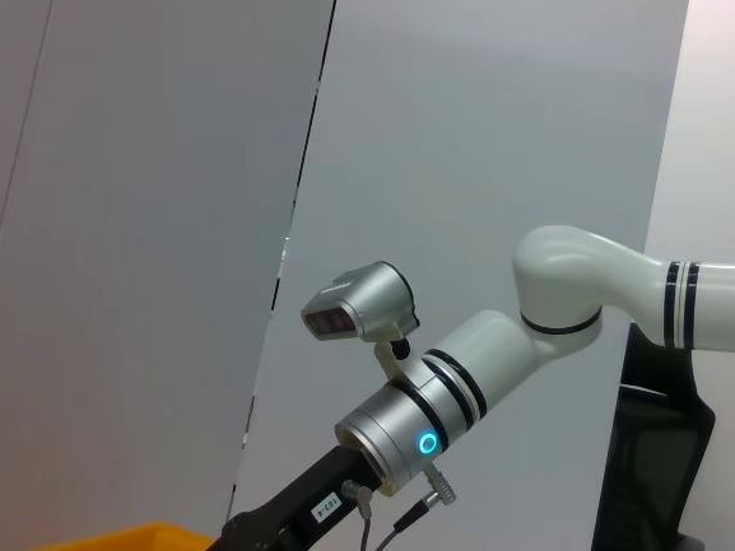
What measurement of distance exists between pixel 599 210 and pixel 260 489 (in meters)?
0.499

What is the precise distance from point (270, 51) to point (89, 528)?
0.511m

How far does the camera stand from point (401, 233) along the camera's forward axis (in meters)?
0.907

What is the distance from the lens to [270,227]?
0.902m

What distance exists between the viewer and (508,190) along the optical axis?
88.6 cm

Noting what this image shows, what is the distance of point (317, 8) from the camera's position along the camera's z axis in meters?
0.928

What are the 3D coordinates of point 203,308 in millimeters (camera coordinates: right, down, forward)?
(-168, 34, 795)

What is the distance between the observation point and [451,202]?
89.9 centimetres

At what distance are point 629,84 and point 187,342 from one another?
55.5 centimetres

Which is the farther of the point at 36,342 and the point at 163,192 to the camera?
the point at 163,192

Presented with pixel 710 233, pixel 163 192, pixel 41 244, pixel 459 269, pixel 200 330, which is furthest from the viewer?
pixel 710 233

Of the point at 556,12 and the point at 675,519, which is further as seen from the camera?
the point at 675,519

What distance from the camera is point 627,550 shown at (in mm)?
2052

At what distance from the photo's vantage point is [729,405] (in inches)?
96.83

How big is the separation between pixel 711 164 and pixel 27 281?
8.419ft

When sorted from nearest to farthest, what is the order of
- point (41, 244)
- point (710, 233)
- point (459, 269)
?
1. point (41, 244)
2. point (459, 269)
3. point (710, 233)

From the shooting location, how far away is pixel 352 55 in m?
0.949

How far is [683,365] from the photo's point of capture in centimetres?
224.6

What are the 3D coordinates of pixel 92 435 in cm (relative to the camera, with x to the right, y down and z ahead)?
(-23.4, 13.7, 66.5)

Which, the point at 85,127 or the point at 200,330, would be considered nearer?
the point at 85,127

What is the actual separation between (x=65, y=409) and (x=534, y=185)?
54.2 centimetres

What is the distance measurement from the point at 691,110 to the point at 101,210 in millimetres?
2549

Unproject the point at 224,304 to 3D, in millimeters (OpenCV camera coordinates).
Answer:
(-153, 31, 831)
